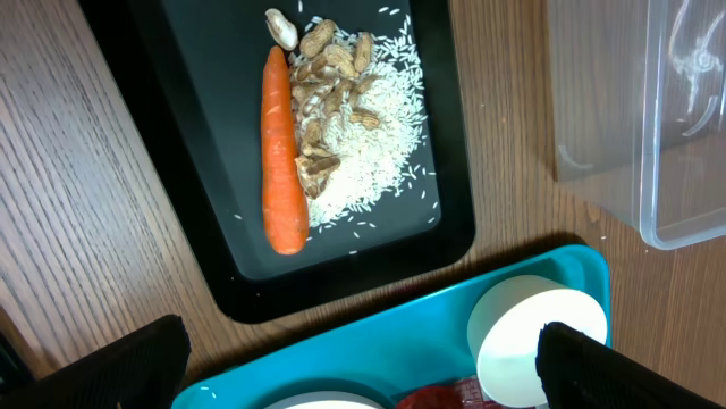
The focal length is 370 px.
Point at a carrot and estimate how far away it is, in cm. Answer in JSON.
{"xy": [284, 197], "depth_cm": 24.3}
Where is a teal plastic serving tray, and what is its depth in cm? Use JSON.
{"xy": [394, 352], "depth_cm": 34.0}
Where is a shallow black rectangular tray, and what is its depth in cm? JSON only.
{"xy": [193, 101], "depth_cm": 23.7}
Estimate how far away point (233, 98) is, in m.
0.241
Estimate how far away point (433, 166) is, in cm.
28.5
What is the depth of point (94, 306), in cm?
27.2
